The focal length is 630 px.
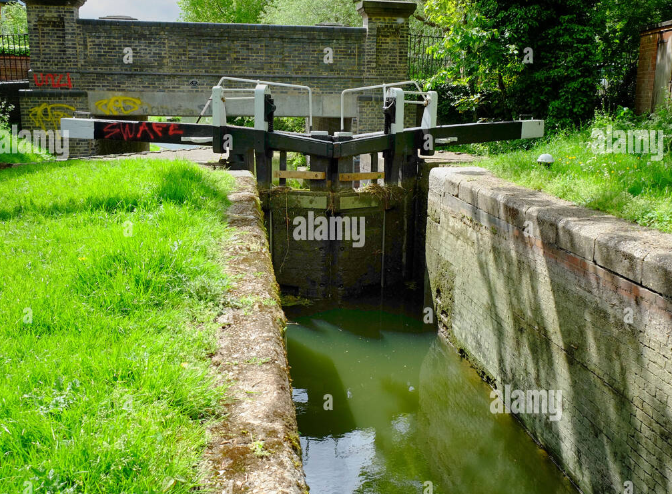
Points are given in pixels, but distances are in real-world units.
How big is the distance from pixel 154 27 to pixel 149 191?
386 inches

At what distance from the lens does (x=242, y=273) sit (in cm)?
411

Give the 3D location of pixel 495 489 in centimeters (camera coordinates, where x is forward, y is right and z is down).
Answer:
(582, 148, 225)

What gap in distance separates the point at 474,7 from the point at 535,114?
2.64 meters

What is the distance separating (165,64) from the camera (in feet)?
47.7

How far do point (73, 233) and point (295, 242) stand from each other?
6.19 m

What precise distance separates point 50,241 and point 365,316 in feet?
20.9

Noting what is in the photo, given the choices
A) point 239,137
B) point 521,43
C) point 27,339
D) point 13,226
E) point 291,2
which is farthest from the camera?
point 291,2

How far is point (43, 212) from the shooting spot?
18.0ft

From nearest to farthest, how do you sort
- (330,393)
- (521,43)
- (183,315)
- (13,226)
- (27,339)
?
(27,339) → (183,315) → (13,226) → (330,393) → (521,43)

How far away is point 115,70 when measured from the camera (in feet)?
47.2

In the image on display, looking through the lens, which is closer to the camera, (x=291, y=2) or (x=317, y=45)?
(x=317, y=45)

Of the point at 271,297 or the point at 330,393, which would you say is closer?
the point at 271,297

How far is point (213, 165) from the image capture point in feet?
34.5

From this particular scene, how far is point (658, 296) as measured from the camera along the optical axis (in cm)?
423

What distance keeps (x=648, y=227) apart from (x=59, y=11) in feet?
44.4

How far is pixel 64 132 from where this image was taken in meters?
8.75

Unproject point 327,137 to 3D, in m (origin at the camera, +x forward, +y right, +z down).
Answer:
(10.91, -0.15, -1.90)

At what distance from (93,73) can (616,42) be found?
11.5 m

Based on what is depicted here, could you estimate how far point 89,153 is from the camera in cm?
1435

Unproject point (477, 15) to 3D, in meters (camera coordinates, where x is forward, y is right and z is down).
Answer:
(12.83, 2.85, -4.67)

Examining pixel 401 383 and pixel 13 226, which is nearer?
pixel 13 226

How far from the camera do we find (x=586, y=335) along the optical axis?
5.20 m
